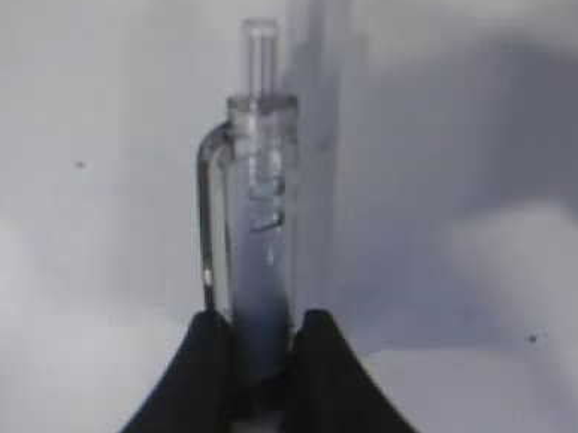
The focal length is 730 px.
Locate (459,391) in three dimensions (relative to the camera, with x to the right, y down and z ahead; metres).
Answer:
(0.032, 0.033, 0.143)

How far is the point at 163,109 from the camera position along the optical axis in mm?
131

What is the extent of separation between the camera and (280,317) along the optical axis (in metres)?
0.115

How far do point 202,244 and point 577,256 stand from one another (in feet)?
0.219

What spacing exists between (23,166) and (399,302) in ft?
0.247

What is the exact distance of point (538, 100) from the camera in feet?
0.408

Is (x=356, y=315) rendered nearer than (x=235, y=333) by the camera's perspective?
No

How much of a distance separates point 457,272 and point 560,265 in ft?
0.058

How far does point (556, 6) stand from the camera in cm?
11.9

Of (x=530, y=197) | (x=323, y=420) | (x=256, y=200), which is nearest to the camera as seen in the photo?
(x=323, y=420)

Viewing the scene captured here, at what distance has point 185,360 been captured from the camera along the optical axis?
9.9 centimetres

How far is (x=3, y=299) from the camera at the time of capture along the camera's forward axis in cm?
14.7

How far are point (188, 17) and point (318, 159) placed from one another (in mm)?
34

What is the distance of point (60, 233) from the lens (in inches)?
5.56

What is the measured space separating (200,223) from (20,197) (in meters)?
0.037

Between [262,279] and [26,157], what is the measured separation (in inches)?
2.19

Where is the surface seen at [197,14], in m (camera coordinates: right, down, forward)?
(-0.016, -0.035, 0.125)

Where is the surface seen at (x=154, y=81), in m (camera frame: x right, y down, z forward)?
(-0.024, -0.024, 0.129)

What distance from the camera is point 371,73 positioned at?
12.5cm

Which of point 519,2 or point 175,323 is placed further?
point 175,323

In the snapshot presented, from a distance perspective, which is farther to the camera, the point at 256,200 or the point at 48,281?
the point at 48,281

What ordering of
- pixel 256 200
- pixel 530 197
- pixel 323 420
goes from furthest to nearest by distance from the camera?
pixel 530 197
pixel 256 200
pixel 323 420

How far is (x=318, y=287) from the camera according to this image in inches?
5.43
